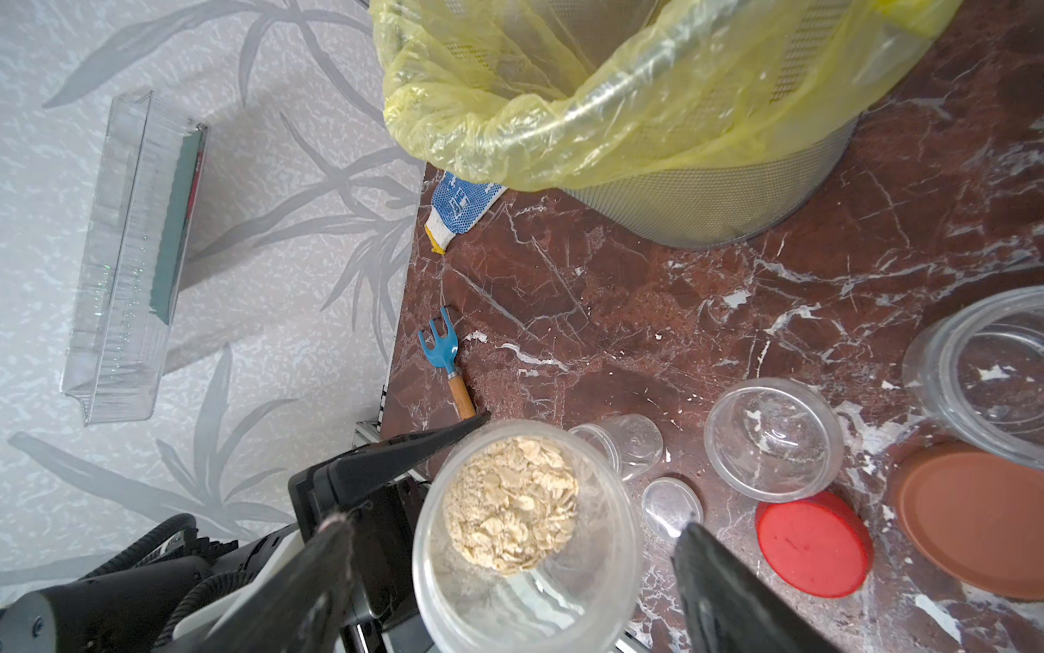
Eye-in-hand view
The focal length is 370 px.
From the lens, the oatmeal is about 15 centimeters away.
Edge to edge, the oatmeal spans 6 centimeters.
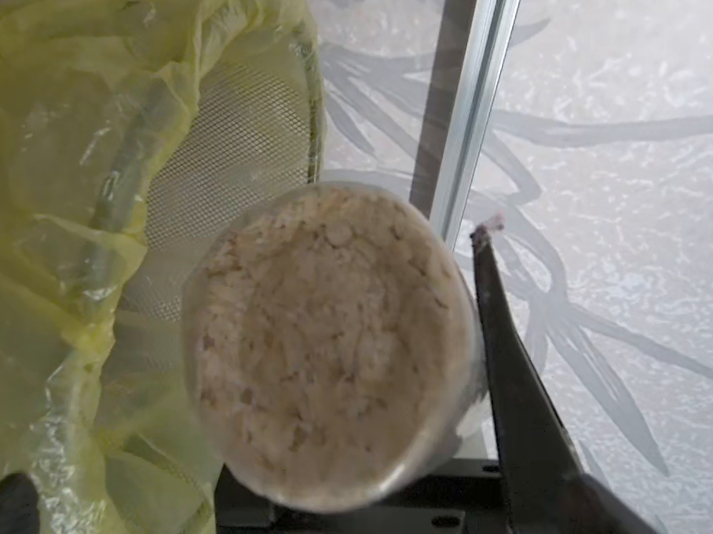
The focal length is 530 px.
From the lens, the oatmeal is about 11 centimeters away.
